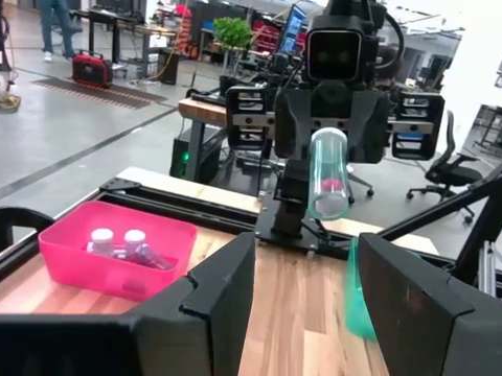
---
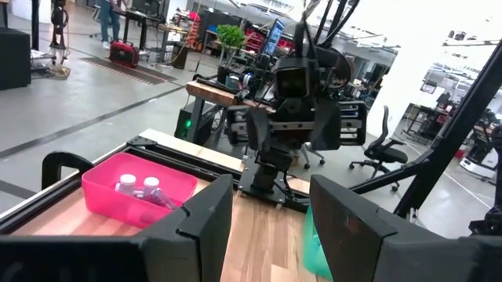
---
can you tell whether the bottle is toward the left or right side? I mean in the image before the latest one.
Right.

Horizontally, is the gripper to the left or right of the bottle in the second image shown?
Right.

